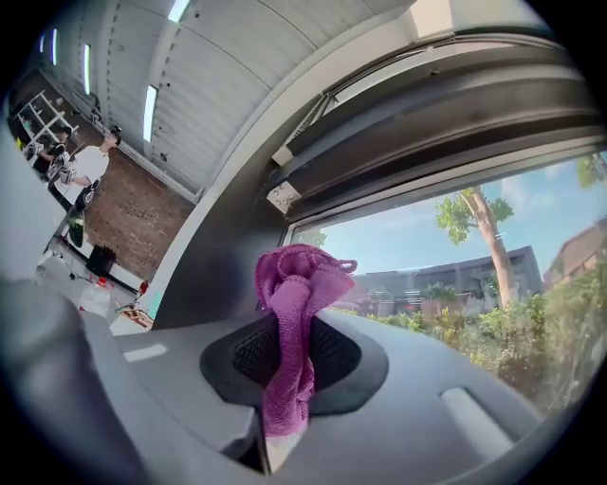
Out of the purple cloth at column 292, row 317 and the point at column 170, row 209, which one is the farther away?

the point at column 170, row 209

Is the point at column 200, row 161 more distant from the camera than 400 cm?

no

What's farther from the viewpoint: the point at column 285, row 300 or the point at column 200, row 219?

the point at column 200, row 219

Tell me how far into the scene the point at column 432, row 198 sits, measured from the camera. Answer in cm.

13.0 cm

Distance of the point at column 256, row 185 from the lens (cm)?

20.5 cm

